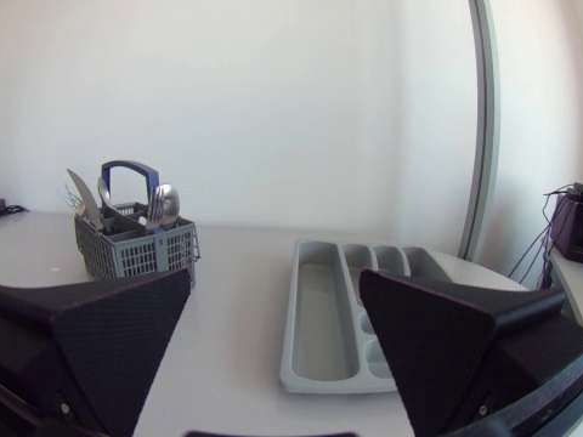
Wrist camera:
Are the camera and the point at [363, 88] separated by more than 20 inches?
yes
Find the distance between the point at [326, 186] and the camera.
approx. 31.7 inches
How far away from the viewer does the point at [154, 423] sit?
approx. 7.4 inches
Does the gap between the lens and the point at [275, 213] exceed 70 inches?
no
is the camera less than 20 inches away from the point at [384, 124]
no
